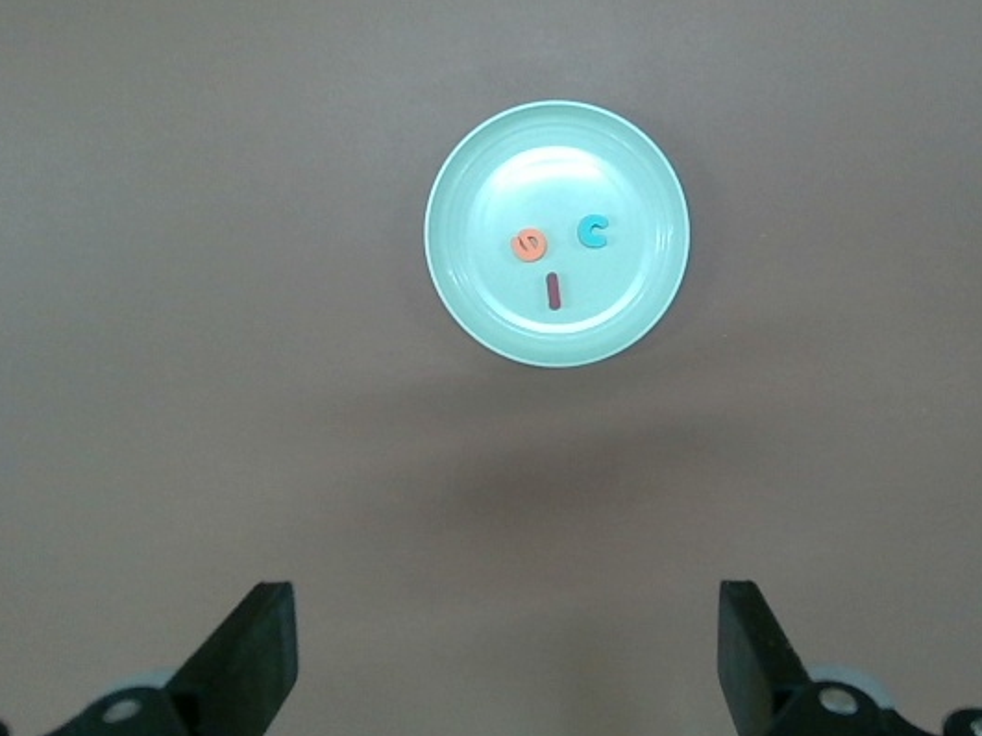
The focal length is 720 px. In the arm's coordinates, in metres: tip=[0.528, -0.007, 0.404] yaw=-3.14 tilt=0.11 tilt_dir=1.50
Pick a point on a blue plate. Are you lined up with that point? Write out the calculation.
Blue plate: pixel (555, 211)
Spot straight below the gripper: (545, 305)
Gap right in the image ≈ 0.008 m
Gap up in the image ≈ 0.072 m
Image right, in the arm's axes = (cos(yaw), sin(yaw)) = (cos(-3.14), sin(-3.14)) = (-1.000, -0.002)
Image up, in the arm's axes = (-sin(yaw), cos(yaw)) = (0.002, -1.000)
Move = gap right · image right + gap up · image up = 0.008 · (-1.000, -0.002) + 0.072 · (0.002, -1.000) = (-0.008, -0.072) m
Goal = tip + move = (0.528, -0.007) + (-0.008, -0.072) = (0.520, -0.079) m
Distance to move = √((-0.008)² + (-0.072)²) = 0.072 m
Lined up (within 0.02 m)? 0.072 ≥ 0.02, so no
